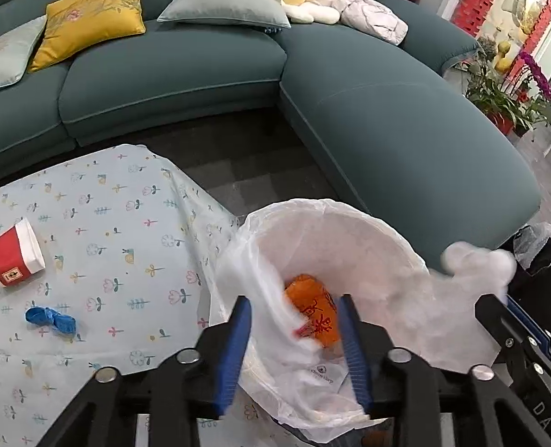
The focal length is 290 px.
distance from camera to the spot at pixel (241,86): 0.79 metres
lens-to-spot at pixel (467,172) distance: 0.56 metres
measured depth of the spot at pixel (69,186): 0.33 metres
